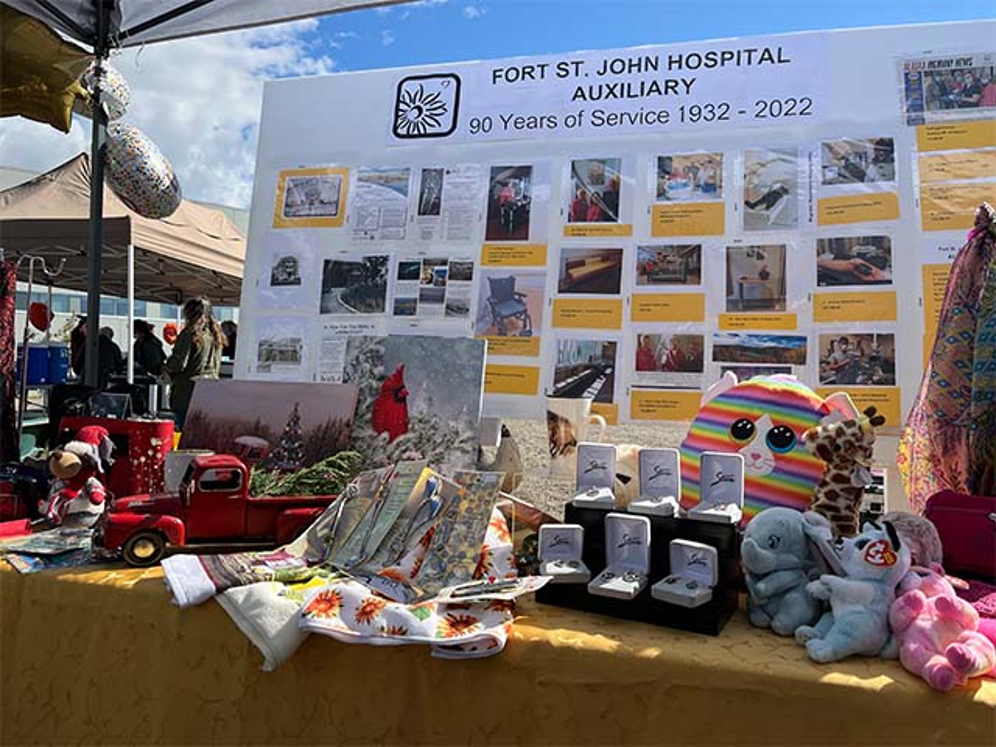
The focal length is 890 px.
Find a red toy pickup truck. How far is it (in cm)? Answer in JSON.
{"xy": [203, 514], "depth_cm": 131.6}
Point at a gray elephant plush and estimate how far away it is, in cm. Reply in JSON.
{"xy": [783, 567], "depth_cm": 110.6}
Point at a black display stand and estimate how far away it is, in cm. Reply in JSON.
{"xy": [659, 571], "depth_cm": 115.1}
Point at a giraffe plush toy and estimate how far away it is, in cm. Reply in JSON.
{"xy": [842, 467], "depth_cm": 121.2}
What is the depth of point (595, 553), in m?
1.191
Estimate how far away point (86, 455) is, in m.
1.415
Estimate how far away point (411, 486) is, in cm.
131.2
